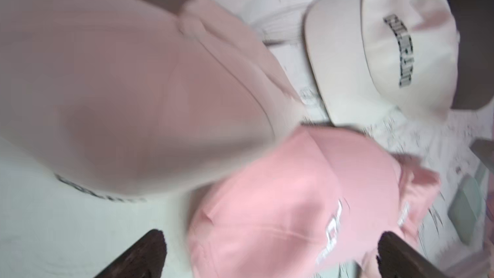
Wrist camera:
Prompt: How much does the wrist need to advance for the fingertips to be even with the cream baseball cap at 382,39?
Response: 221 millimetres or so.

Prompt: In the wrist view, how should the gripper be shifted to sit in line with the cream baseball cap at 382,39?
Response: Correction is 135 millimetres right and 48 millimetres up.

Prompt: Could you tell me how far to the left or right the pink cap at 301,213 is from the fingers?
Response: Close to 25 millimetres right.

